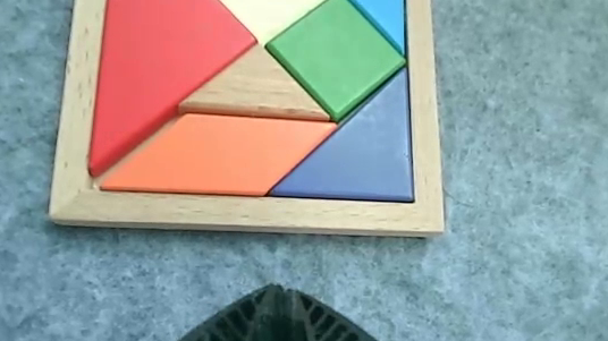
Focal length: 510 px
**Check whether the width of the green square is under 0.9 inches.
A: Yes
B: No**
B

